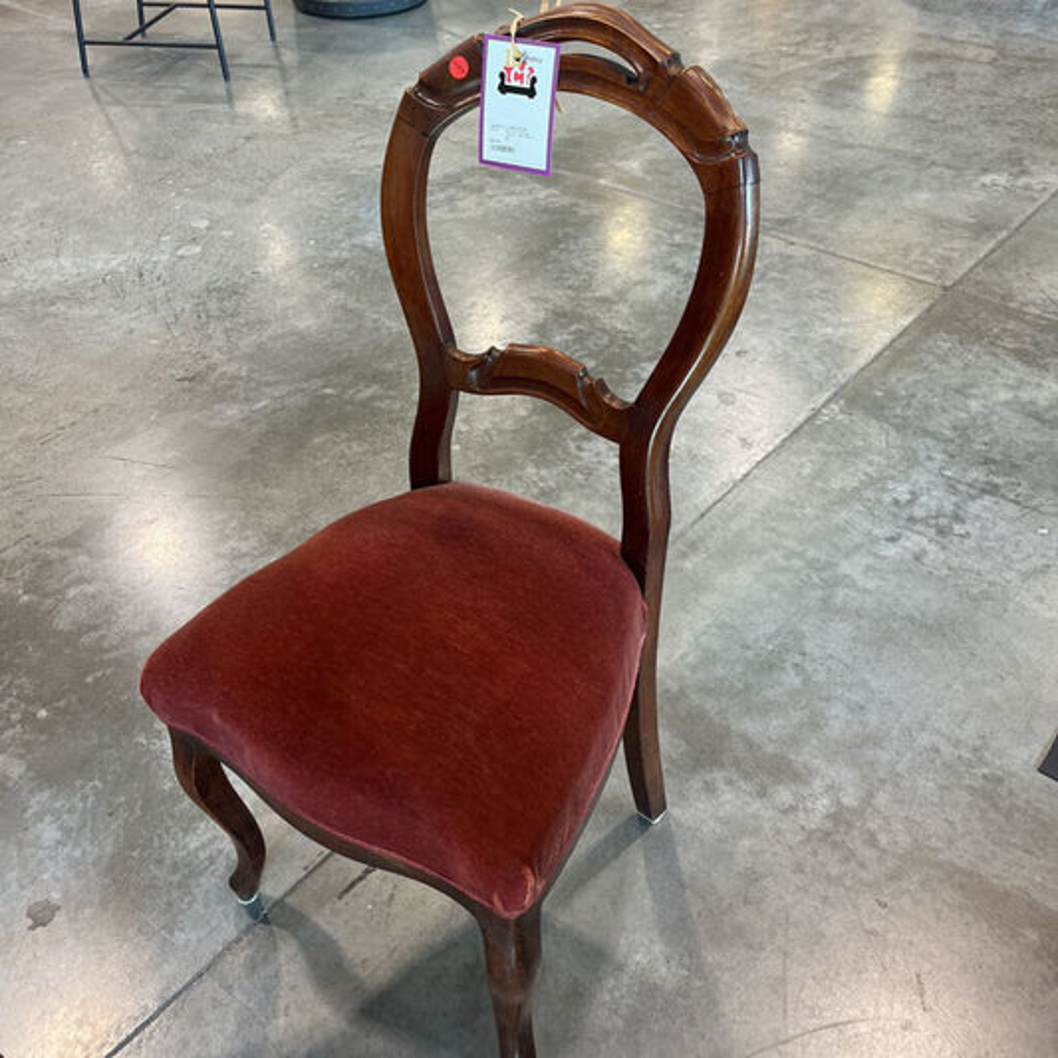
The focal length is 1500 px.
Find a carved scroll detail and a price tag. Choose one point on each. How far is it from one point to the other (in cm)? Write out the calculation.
Carved scroll detail: at (540, 382), depth ≈ 151.1 cm
Price tag: at (517, 104), depth ≈ 137.8 cm
Offset in the image plane ≈ 24.4 cm
Depth offset = 151.1 − 137.8 = 13.3 cm
Distance = √(offset in the image plane² + depth offset²) = √(24.4² + 13.3²) = 27.8 cm
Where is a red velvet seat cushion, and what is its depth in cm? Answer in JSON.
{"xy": [423, 683], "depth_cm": 135.8}
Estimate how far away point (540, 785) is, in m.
1.30
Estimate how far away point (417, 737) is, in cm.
132.2
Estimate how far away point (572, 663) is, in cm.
139.0
